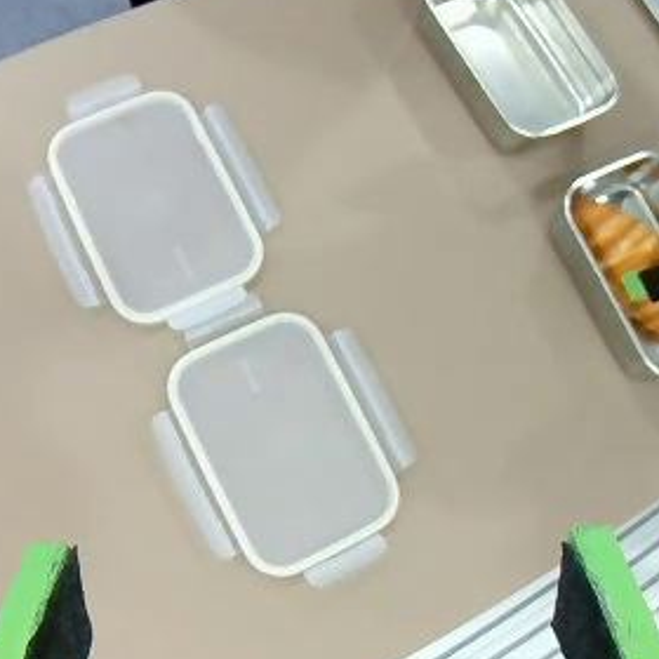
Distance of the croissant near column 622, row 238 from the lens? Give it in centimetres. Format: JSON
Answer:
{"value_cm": 70.0}
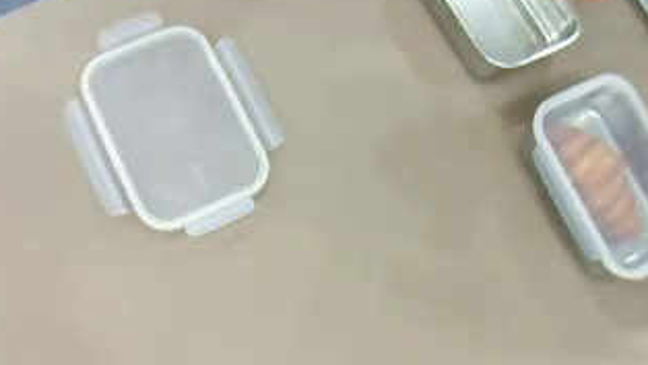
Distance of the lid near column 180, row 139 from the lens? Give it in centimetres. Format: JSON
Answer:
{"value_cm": 67.9}
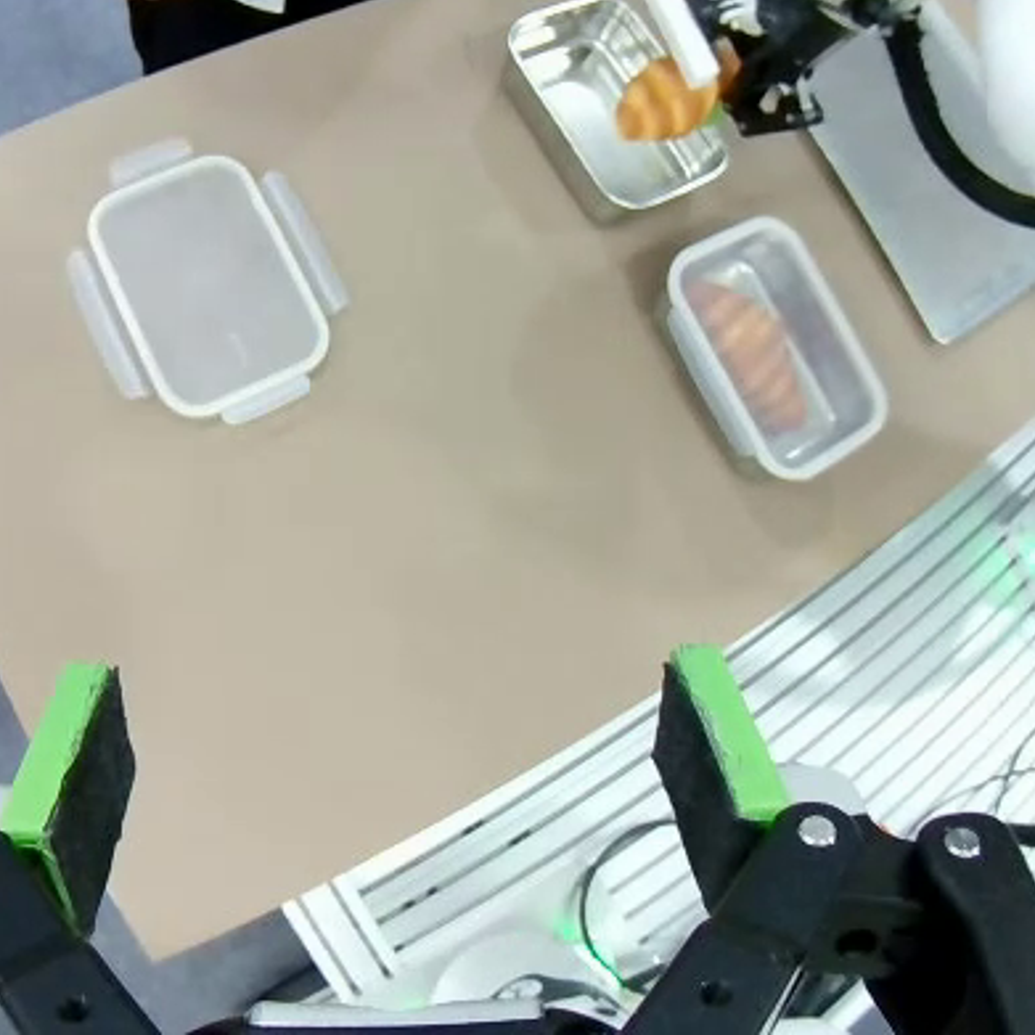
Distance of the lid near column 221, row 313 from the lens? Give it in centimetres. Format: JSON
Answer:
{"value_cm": 67.6}
